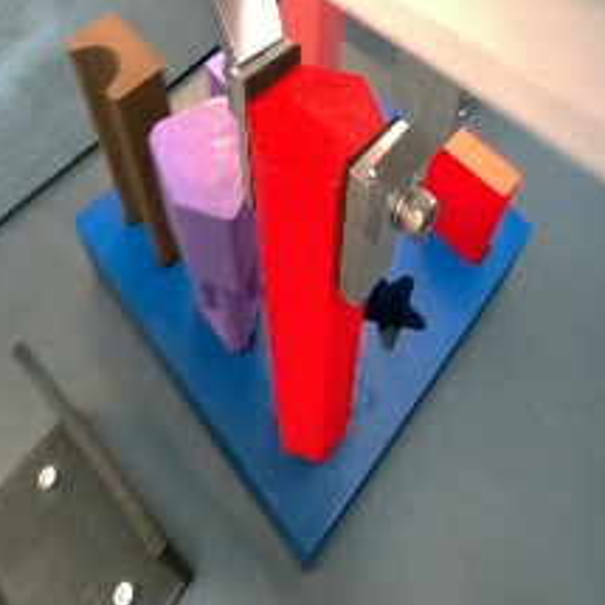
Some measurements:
(1) Tell me the distance from the viewpoint to the spot at pixel (128, 597).
[A] 9.5in [B] 6.7in
Solution: [A] 9.5in
(2) Tell me the distance from the viewpoint to the spot at pixel (398, 448).
[A] 11.6in [B] 32.1in [C] 19.3in [D] 6.9in
Solution: [A] 11.6in
(3) Tell me the distance from the viewpoint to the spot at pixel (555, 49).
[A] 2.5in [B] 1.3in
Solution: [A] 2.5in
(4) Tell me the distance from the viewpoint to the spot at pixel (322, 403).
[A] 7.1in [B] 3.3in
Solution: [A] 7.1in
(5) Tell me the distance from the viewpoint to the spot at pixel (240, 274).
[A] 8.0in [B] 29.8in [C] 15.4in [D] 57.6in
Solution: [A] 8.0in
(6) Tell me the distance from the viewpoint to the spot at pixel (330, 105).
[A] 2.7in [B] 5.0in
Solution: [B] 5.0in
